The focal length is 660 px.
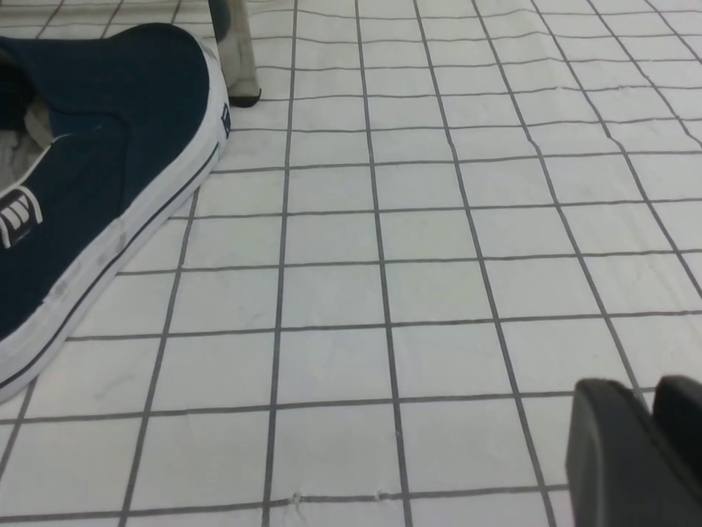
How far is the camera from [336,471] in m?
0.243

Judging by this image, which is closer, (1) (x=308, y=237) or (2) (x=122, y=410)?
(2) (x=122, y=410)

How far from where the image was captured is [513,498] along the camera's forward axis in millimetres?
235

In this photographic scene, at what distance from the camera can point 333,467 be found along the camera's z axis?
244 millimetres

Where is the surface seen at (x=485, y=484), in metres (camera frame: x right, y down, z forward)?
(0.049, 0.081, 0.239)

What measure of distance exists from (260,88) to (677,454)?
1.282 feet

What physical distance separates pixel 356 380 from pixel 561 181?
180mm

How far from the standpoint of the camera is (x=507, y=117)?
420 mm

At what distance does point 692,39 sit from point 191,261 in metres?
0.412

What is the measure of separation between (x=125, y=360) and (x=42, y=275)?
4.7 cm

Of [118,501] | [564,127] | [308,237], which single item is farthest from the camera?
[564,127]

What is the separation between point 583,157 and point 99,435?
29.6 centimetres

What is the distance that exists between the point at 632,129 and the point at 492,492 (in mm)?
269

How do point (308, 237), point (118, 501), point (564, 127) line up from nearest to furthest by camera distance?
point (118, 501) < point (308, 237) < point (564, 127)

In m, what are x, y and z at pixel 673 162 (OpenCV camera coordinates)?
(0.188, -0.059, 0.383)

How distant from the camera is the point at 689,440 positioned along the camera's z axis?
0.096 metres

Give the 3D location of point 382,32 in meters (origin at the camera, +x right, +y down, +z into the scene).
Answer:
(0.024, -0.175, 0.508)

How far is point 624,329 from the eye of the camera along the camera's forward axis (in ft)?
0.955

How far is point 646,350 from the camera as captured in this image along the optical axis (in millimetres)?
283

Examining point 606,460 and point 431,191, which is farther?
point 431,191

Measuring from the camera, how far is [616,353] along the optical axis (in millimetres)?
281

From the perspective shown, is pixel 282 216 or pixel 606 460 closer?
pixel 606 460

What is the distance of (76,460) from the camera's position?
0.247 metres
